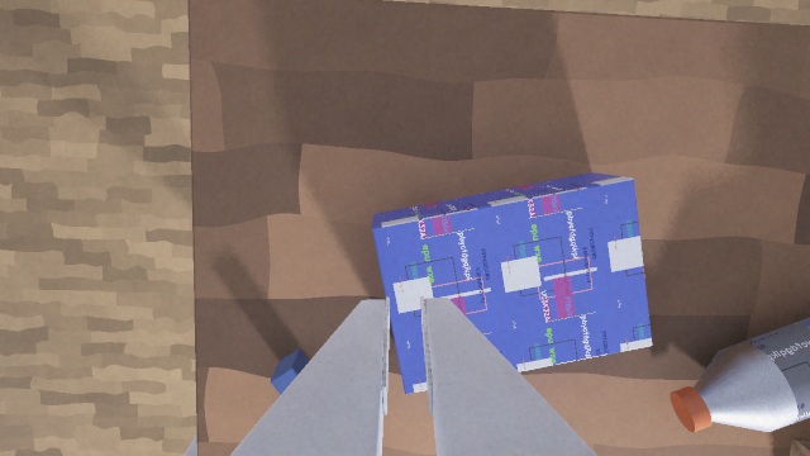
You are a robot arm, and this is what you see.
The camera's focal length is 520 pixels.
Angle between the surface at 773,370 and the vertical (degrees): 44
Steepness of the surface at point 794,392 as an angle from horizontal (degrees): 14
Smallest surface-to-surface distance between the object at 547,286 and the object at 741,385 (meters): 0.066
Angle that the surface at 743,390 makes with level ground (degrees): 45
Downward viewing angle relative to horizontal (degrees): 80
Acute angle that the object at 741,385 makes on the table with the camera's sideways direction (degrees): 20
